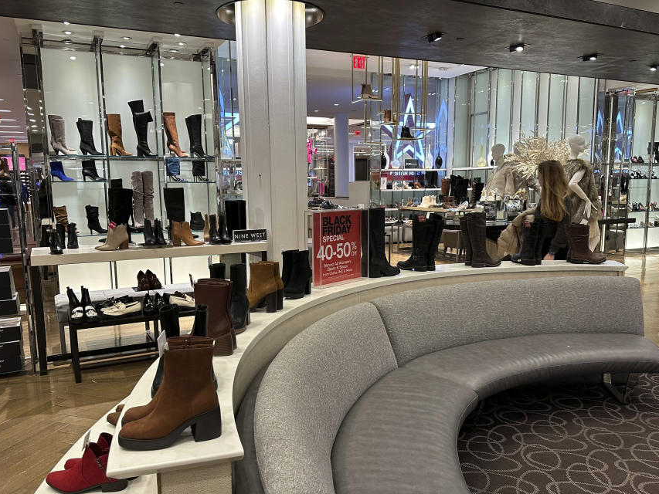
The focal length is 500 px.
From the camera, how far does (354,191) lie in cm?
917

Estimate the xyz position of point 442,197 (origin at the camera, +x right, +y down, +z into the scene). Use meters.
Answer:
(2.45, -1.07, 10.78)

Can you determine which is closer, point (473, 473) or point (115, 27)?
point (473, 473)

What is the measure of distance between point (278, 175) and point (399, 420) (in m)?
2.12

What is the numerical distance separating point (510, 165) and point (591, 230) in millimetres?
1457

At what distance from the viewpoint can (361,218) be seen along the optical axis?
10.1 feet

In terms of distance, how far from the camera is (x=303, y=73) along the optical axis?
3.68m

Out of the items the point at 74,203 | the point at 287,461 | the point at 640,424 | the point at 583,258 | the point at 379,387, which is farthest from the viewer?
the point at 74,203

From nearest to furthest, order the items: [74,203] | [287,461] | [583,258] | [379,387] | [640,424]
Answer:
1. [287,461]
2. [379,387]
3. [640,424]
4. [583,258]
5. [74,203]

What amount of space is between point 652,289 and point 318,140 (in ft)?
46.5

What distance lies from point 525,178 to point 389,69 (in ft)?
22.3

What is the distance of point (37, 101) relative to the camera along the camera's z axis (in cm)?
504

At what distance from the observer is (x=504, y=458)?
2.63 m

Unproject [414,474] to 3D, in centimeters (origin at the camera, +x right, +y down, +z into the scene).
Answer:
(29, 78, 170)

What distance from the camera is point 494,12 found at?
14.3ft

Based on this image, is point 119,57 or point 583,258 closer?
point 583,258

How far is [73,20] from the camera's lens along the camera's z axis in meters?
4.20

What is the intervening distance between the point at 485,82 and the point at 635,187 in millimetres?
4169

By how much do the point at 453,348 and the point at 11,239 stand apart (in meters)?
3.32

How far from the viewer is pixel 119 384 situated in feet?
12.1

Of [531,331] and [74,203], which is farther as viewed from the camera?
[74,203]

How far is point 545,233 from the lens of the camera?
395cm

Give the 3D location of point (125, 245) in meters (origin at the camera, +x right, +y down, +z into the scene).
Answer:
(-1.53, -0.01, 3.73)
